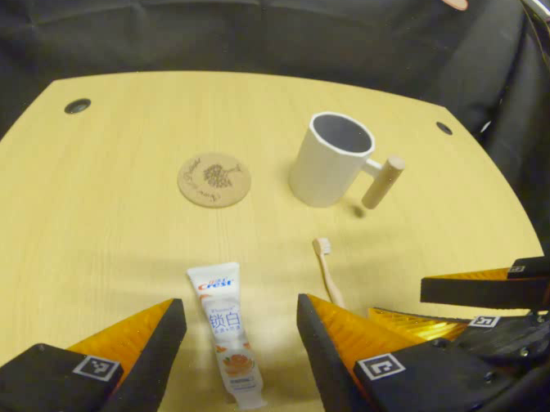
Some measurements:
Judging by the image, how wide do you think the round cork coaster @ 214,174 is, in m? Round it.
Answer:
0.09 m
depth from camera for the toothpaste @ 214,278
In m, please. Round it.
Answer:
0.23 m
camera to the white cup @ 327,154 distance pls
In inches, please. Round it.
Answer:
10 in
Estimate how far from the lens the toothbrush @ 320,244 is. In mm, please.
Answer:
270 mm
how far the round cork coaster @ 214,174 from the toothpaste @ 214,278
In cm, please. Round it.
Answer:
15 cm
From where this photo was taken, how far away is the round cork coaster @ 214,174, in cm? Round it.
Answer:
33 cm
